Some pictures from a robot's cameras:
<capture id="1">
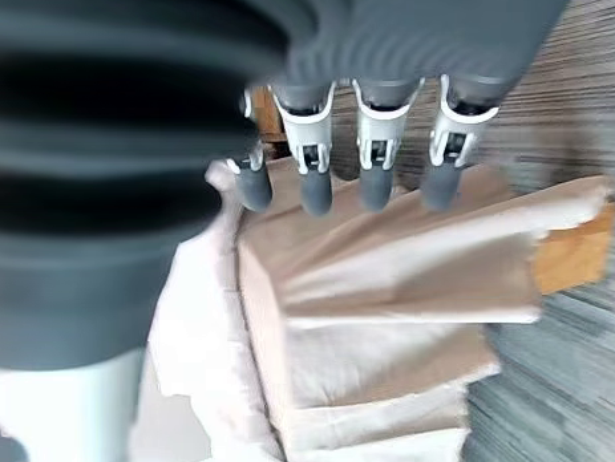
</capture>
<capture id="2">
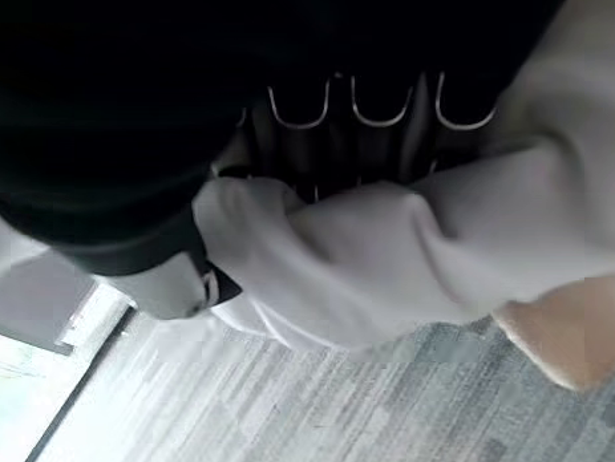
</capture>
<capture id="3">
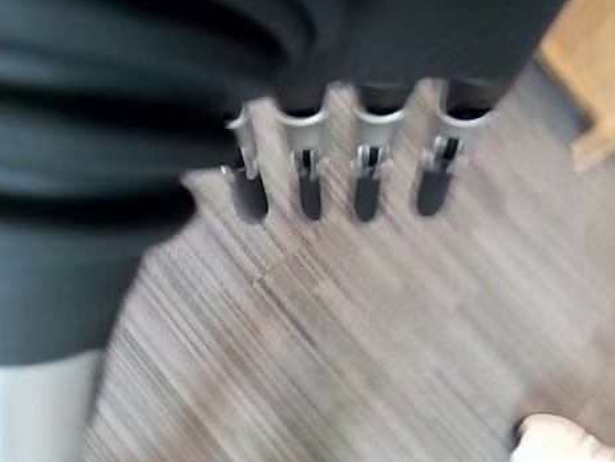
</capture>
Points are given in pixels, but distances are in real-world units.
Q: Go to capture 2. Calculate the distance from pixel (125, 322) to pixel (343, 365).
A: 99.6cm.
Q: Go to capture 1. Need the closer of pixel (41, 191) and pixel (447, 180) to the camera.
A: Pixel (41, 191).
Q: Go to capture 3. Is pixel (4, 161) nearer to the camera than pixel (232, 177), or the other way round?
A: Pixel (4, 161).
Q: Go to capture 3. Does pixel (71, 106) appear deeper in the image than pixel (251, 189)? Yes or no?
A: No.
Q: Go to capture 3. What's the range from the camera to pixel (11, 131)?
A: 7.7cm.
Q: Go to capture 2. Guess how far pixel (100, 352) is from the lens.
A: 148.1cm.
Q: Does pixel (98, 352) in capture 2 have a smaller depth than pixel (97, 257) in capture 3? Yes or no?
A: No.
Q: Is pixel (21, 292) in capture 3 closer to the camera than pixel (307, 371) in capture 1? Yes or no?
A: Yes.
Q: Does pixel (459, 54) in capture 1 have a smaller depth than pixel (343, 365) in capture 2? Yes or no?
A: Yes.
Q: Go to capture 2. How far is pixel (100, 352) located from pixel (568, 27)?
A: 166.2cm.
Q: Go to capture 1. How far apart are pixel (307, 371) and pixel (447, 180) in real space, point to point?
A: 43.8cm.
